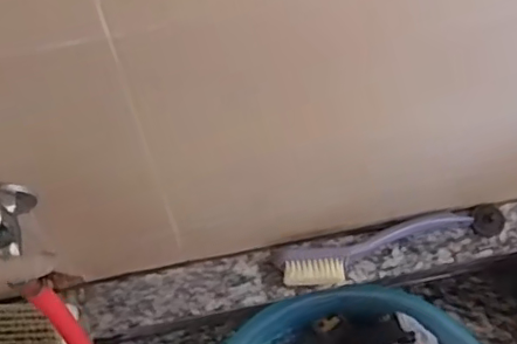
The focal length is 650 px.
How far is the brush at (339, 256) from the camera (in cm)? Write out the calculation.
Edge pixels: (277, 268), (473, 222)
Actual span across the view: about 22.0 cm
Span in pixels = sqrt((473 - 277)^2 + (268 - 222)^2) = 201 px
Distance from the camera = focal length * actual span / span in pixels = 650 * 22.0 / 201 = 71.1 cm
